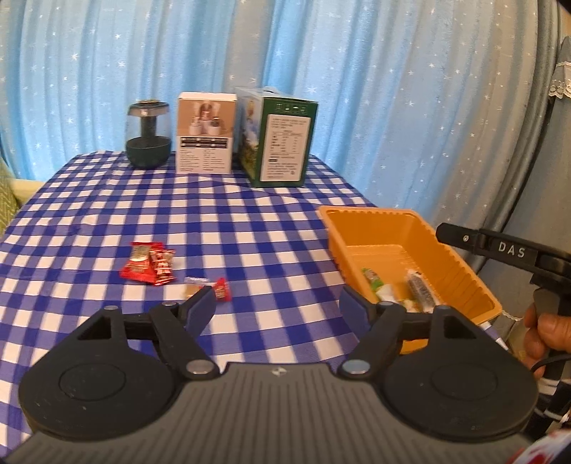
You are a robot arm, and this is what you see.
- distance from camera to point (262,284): 13.8 inches.
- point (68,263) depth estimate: 11.8 inches.
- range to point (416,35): 25.0 inches.
